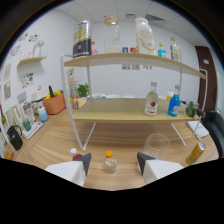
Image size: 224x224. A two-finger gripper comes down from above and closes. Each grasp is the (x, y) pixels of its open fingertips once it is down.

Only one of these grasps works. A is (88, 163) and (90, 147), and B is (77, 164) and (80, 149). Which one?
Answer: B

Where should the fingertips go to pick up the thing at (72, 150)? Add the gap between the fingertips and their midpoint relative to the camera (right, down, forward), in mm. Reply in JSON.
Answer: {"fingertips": [[70, 159], [81, 154]], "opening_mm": 40, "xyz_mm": [-106, 132, 221]}

